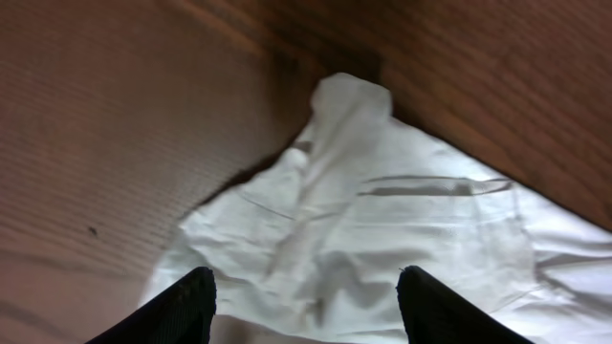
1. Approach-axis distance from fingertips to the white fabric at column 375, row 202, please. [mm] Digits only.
123
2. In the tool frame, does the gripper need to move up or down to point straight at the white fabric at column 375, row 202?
down
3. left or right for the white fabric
right
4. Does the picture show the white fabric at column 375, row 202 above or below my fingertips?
above
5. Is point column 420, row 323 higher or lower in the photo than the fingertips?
lower
